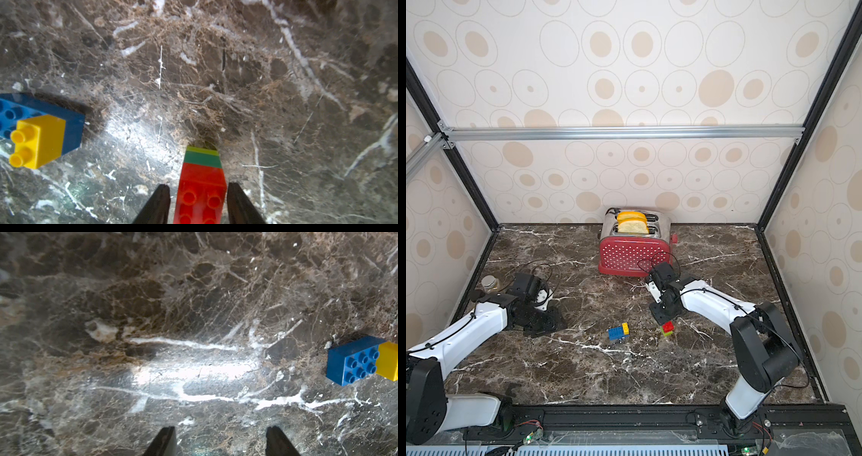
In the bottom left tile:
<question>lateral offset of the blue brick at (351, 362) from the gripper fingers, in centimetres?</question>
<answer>12.6 cm right</answer>
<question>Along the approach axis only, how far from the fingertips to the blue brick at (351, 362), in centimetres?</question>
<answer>8.5 cm</answer>
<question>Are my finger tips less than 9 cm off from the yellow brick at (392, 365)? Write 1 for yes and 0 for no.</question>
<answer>0</answer>
